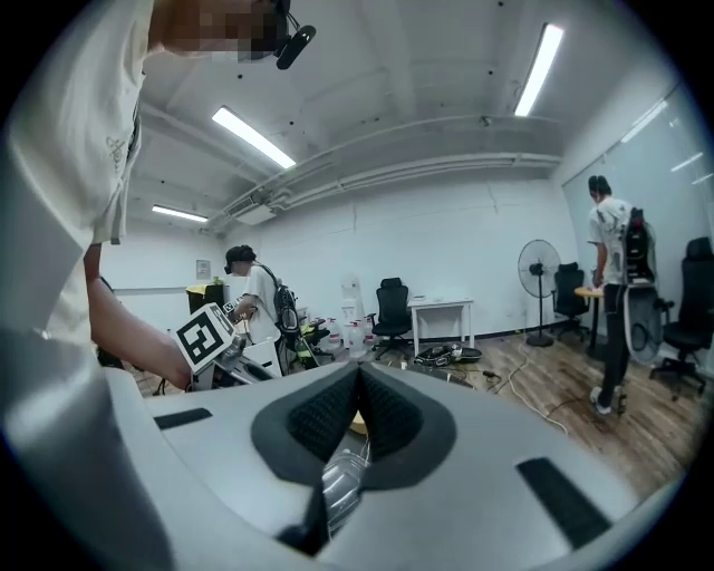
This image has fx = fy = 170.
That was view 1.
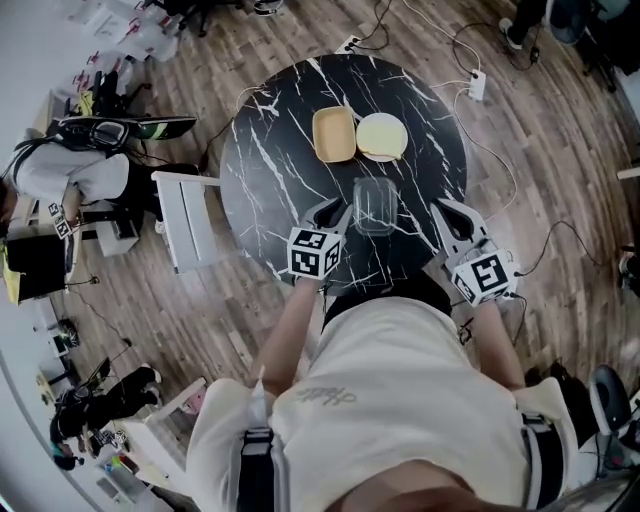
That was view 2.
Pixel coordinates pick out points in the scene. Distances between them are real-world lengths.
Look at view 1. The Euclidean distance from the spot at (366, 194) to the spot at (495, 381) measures 10.7 feet.
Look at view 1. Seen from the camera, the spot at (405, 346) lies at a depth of 8.1 feet.
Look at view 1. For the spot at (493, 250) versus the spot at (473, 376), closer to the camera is the spot at (473, 376).
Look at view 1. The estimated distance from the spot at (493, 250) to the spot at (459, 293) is 2.8 feet.
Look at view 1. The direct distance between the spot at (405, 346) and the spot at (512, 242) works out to 7.6 feet.
